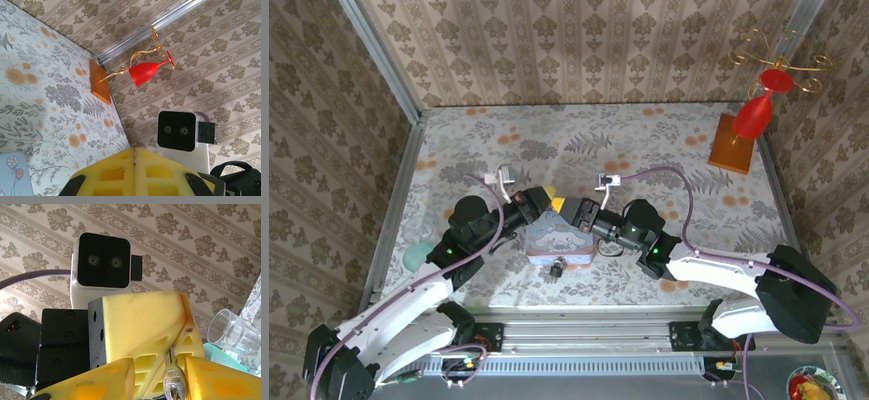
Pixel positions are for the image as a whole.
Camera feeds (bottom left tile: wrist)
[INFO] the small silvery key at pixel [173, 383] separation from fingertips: 0.009 m.
